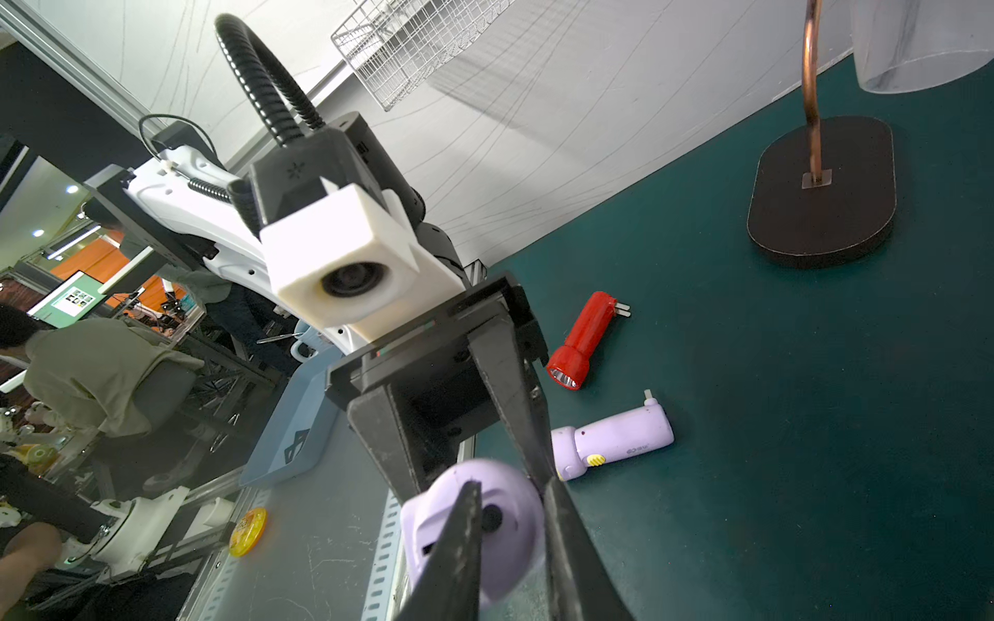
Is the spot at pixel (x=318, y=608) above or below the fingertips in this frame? below
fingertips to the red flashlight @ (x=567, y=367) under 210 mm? no
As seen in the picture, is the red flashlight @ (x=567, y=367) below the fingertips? no
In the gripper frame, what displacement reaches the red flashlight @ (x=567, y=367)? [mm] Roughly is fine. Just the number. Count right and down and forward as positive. (68, 154, 269)
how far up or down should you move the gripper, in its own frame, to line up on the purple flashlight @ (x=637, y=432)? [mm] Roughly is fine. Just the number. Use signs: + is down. 149
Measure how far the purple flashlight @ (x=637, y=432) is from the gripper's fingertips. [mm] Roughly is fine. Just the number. 255
